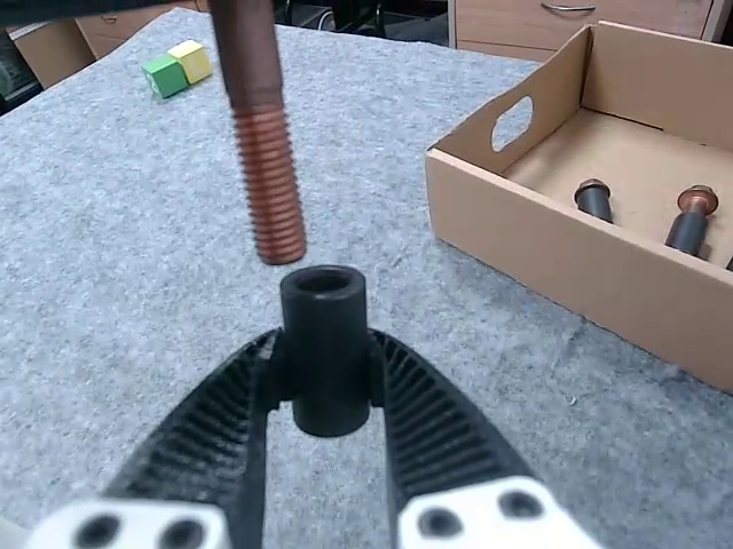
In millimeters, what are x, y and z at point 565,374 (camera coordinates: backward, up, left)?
(-246, -50, -97)

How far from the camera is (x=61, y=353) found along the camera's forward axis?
12.21 inches

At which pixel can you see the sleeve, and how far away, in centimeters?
[323, 332], 11.6 centimeters

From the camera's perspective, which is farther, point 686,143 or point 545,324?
point 686,143

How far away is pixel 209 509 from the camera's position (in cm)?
7.6

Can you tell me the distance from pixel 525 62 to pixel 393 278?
264mm

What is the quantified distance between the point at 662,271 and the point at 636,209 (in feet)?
0.365

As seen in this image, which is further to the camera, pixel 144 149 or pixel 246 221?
pixel 144 149

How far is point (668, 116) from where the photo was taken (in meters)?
0.335

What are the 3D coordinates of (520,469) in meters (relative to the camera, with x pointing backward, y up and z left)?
(-0.084, -0.033, -0.026)

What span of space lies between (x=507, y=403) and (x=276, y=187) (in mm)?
187

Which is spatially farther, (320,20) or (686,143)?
(320,20)

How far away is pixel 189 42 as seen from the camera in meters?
0.517

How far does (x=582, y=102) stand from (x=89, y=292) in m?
0.361

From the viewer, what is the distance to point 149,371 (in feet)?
0.947

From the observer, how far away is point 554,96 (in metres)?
0.348

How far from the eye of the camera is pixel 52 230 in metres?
0.399

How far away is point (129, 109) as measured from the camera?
20.29 inches
